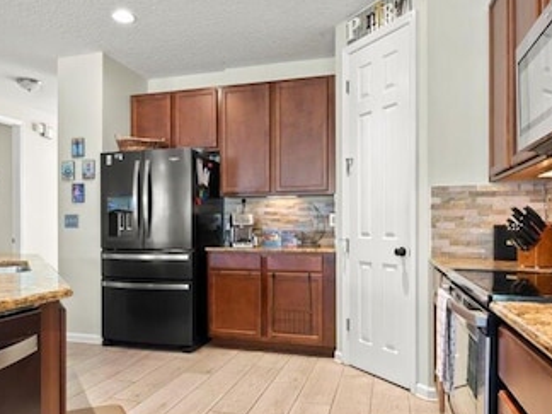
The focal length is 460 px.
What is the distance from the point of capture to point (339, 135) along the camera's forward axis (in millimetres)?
3552

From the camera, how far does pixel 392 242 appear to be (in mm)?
3041

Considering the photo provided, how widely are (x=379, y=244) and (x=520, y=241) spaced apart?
985 millimetres

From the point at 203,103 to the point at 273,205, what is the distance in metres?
1.17

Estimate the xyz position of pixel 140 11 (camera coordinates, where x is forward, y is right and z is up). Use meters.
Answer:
(3.34, -0.99, 1.40)

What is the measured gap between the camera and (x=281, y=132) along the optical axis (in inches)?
162

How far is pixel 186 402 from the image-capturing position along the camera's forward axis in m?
2.67

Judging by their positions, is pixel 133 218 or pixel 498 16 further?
pixel 133 218

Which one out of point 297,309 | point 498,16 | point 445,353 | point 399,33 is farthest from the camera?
point 297,309

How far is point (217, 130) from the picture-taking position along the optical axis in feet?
14.1

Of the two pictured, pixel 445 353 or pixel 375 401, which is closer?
pixel 445 353

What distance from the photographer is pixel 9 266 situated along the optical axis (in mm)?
2155

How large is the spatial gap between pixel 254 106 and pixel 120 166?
4.28ft

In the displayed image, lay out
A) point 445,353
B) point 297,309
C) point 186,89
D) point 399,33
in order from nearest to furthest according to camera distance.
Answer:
point 445,353 < point 399,33 < point 297,309 < point 186,89

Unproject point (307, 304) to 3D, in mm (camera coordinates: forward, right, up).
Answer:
(3720, 243, -793)

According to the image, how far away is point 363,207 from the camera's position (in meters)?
3.29

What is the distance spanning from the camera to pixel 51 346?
121 centimetres

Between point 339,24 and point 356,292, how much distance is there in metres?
2.01

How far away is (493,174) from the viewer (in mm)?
2624

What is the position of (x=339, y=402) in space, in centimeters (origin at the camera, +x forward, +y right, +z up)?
(271, 37, -117)

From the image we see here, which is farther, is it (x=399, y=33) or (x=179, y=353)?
(x=179, y=353)

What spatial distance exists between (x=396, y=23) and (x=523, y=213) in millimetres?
1487

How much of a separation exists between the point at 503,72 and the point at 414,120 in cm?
64
